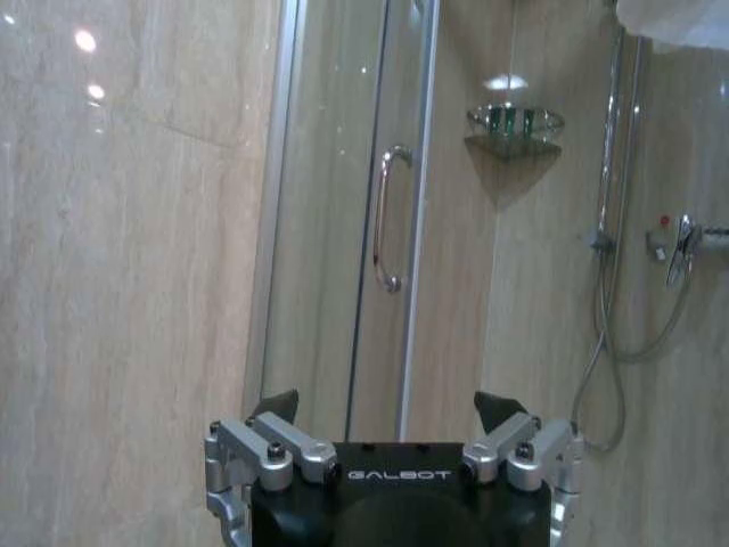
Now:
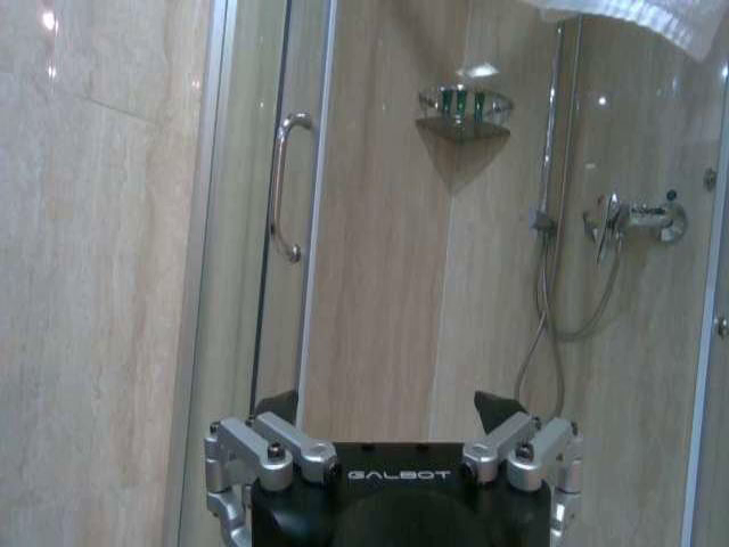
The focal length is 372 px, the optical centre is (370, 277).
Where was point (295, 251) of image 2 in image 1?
[394, 281]
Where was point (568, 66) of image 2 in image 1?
[626, 85]
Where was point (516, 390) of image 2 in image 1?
[573, 411]
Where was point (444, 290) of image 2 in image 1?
[490, 306]
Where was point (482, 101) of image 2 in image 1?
[531, 119]
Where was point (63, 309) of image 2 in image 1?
[143, 332]
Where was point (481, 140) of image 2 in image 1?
[529, 157]
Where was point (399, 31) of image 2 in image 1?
[449, 50]
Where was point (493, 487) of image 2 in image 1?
on the gripper
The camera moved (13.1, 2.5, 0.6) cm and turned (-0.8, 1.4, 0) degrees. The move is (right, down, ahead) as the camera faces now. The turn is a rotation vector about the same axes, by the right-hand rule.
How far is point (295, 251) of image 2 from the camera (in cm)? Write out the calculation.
Same point in image 1: (394, 281)
Lens distortion: small
Without the rotation = (394, 281) rotated by (0.8, -1.4, 0) degrees = (385, 276)
Shift in x = 385 - 295 = 90 px
Pixels from centre = 385 - 370 = 15 px
Depth = (focal length * move right - pixels from centre * move ahead) / shift = (372 * 13.1 - 15 * 0.6) / 90 = (4873.2 - 9) / 90 = 4864.2 / 90 = 54.0 cm
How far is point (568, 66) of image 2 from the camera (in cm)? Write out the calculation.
Same point in image 1: (626, 85)
Lens distortion: small, but non-square pixels can throw off triangulation
Depth ~ 102.9 cm
